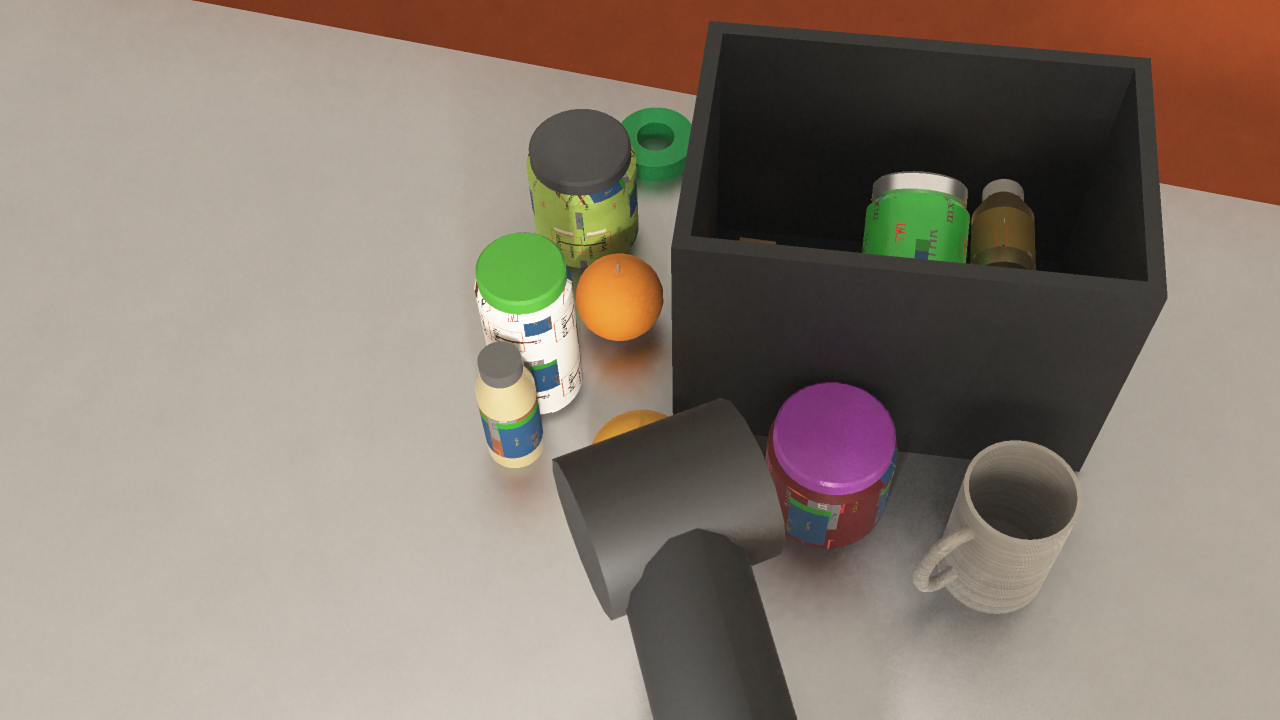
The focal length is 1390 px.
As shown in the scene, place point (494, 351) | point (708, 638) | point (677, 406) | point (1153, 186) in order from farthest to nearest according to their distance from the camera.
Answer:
point (677, 406), point (494, 351), point (1153, 186), point (708, 638)

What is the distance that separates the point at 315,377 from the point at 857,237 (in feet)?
1.462

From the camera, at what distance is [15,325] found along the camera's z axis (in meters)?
1.112

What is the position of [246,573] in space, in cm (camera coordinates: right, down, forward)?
(-28.0, 15.2, 99.0)

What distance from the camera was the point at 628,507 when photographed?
627mm

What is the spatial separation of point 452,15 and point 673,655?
1209 millimetres

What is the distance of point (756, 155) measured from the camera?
106.2 centimetres

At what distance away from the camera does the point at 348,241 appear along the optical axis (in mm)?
1150

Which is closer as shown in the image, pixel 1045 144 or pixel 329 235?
pixel 1045 144

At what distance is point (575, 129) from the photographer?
1.068m

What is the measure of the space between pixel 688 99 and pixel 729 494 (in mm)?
659

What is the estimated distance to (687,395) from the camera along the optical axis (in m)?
1.007

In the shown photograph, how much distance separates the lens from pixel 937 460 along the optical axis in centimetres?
102.5

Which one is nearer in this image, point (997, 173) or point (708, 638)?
point (708, 638)

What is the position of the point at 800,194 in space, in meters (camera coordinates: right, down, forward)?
(0.126, -0.130, 1.093)

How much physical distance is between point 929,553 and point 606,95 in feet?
1.768

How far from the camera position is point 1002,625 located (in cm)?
95.5
